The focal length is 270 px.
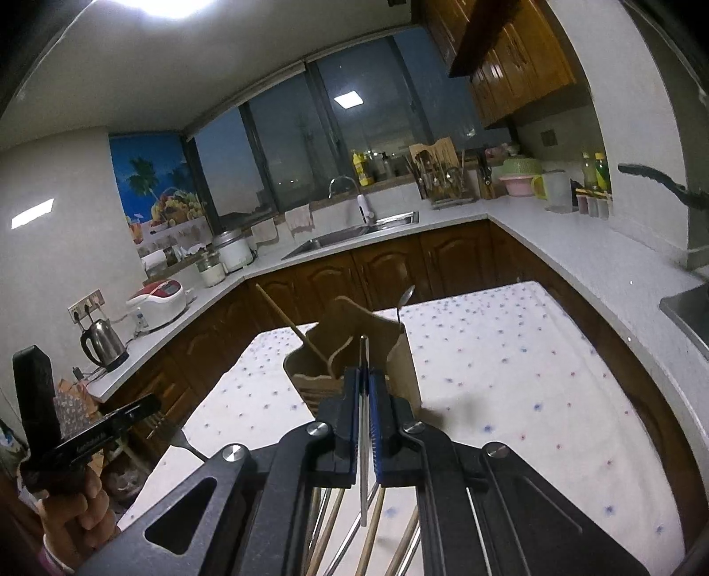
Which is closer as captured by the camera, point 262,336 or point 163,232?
point 262,336

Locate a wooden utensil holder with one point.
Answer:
[355, 355]

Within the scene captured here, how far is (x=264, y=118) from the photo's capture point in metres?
1.789

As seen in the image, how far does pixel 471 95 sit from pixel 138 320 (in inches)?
97.18

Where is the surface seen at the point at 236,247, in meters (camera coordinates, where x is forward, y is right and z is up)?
(1.794, -0.889, 0.411)

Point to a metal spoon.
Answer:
(407,294)

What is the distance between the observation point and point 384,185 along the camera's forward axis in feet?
5.539

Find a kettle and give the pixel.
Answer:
(104, 344)

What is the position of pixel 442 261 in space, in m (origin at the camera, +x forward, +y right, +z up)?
(1.309, 0.410, 0.214)

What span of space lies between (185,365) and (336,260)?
0.940 m

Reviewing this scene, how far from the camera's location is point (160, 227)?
1.642m

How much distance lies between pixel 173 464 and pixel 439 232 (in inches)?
52.23

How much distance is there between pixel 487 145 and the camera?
1.542 meters

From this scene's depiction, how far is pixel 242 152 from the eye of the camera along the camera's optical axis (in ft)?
6.327

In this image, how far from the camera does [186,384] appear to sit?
3.456 feet

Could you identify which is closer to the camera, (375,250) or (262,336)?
(262,336)

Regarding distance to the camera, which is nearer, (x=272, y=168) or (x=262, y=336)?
(x=262, y=336)

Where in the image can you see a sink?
(355, 233)

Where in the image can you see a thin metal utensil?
(364, 465)

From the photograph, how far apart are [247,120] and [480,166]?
1.884m

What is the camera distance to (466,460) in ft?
0.212

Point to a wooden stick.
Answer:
[299,333]

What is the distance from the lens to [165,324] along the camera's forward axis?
115.8 centimetres
